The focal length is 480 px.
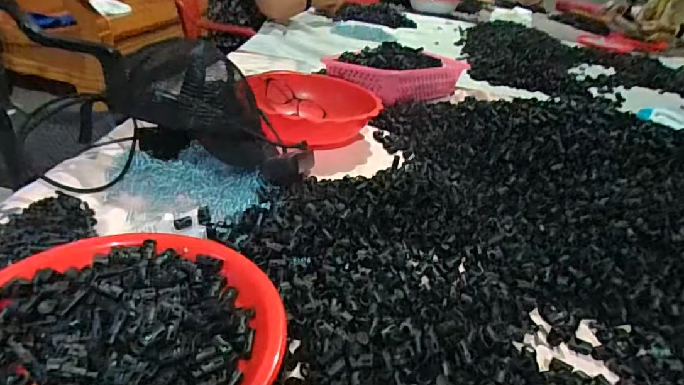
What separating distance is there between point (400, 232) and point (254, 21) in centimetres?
108.2

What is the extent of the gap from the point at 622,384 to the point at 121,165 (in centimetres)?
61.5

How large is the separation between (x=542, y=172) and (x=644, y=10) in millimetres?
2058

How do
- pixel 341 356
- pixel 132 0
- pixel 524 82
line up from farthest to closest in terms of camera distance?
pixel 132 0 > pixel 524 82 > pixel 341 356

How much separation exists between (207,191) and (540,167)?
476 mm

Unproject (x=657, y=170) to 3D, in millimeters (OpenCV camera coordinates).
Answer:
(449, -31, 682)

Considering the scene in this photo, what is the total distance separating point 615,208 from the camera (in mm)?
584

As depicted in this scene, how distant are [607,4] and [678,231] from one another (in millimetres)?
2001

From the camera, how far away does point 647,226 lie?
0.54 metres

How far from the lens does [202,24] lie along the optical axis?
1.47 meters

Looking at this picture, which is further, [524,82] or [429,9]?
[429,9]

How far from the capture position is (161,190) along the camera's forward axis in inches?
23.47

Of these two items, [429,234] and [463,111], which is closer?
[429,234]

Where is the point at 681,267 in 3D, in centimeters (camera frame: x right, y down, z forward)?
(35.9, 7.9, 50.6)

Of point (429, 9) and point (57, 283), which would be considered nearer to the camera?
point (57, 283)

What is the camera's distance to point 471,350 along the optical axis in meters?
0.41

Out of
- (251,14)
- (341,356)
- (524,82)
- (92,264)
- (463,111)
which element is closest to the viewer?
(341,356)

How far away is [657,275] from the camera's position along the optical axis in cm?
51.2

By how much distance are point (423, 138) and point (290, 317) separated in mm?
475

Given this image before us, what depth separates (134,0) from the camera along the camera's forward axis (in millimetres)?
2264

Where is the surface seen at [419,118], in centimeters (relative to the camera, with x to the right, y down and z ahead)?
(14.0, -13.3, 86.2)

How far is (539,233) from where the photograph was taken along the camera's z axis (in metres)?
0.59

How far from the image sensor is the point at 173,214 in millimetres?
561
